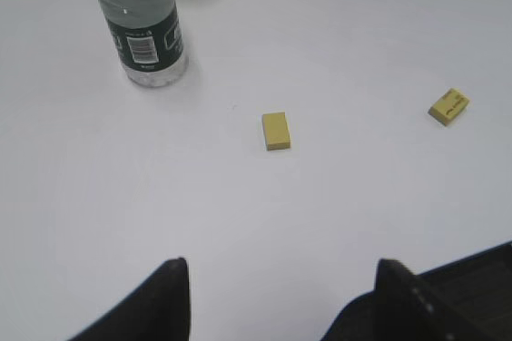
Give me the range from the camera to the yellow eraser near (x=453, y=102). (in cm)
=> ~41.7 centimeters
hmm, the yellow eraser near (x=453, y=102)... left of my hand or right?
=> right
